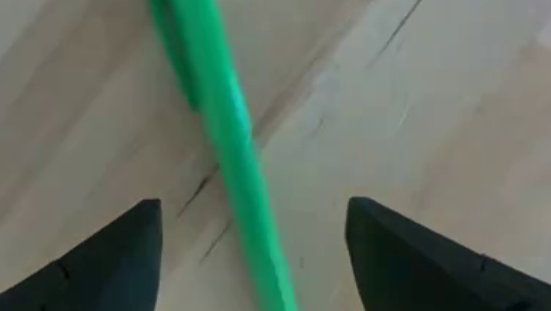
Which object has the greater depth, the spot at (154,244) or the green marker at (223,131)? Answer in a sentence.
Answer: Comparing the green marker at (223,131) and the spot at (154,244), the more distant object is the green marker at (223,131).
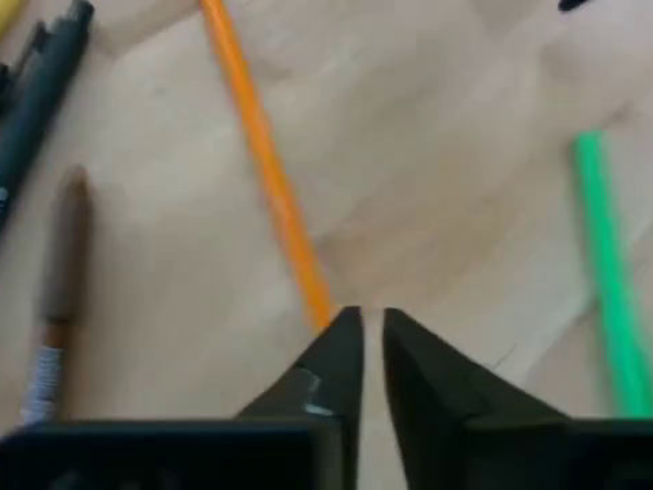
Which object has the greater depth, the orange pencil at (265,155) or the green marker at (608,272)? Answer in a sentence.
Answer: Comparing the green marker at (608,272) and the orange pencil at (265,155), the more distant object is the green marker.
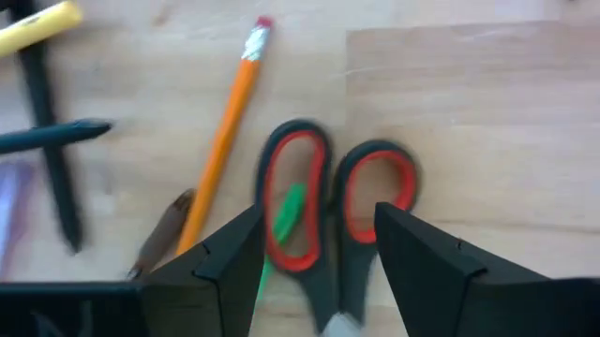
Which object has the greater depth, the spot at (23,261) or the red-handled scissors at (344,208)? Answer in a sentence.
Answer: Comparing the red-handled scissors at (344,208) and the spot at (23,261), the more distant object is the spot at (23,261).
